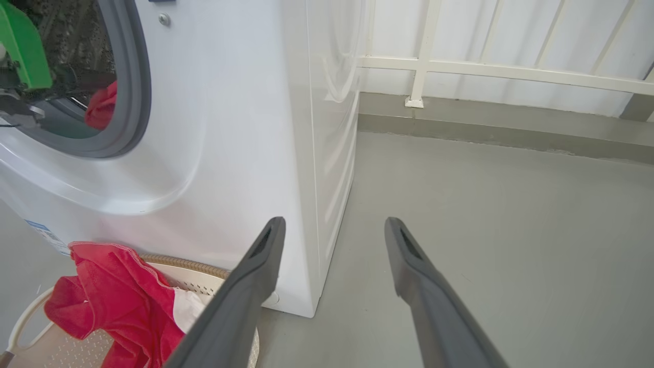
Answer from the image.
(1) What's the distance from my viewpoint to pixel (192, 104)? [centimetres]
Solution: 22.5 cm
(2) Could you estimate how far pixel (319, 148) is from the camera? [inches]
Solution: 11.2 in
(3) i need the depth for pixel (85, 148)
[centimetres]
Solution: 30.6 cm
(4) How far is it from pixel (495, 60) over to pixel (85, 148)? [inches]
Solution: 49.9 in
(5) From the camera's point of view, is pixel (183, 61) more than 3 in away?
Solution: yes
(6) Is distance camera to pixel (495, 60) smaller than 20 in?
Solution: no
